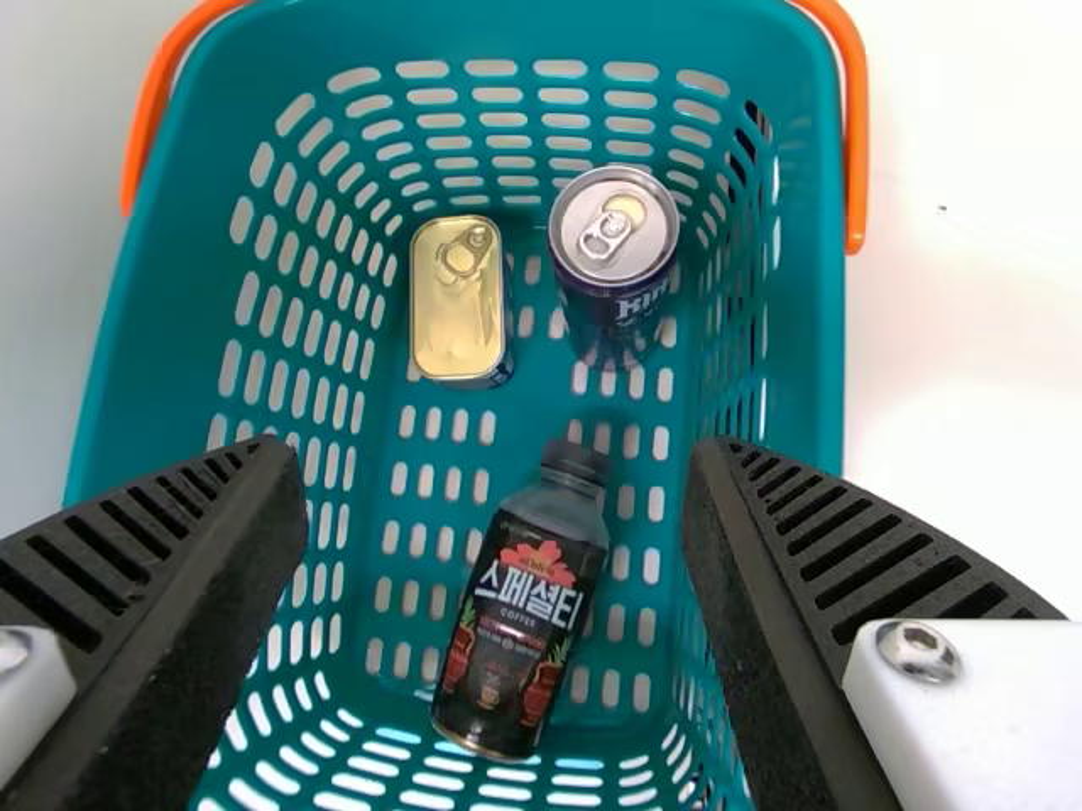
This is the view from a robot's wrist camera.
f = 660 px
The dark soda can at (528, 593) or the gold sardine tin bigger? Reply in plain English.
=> Taking the dark soda can at (528, 593) and the gold sardine tin at their real sizes, the bigger is the dark soda can.
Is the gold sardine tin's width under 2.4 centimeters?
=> No.
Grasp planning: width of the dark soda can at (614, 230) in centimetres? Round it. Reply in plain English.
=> A grasp on the dark soda can at (614, 230) requires a jaw opening of about 5 centimeters.
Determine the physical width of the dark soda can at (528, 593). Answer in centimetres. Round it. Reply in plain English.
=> Width-wise, the dark soda can at (528, 593) comes in at 6 centimeters.
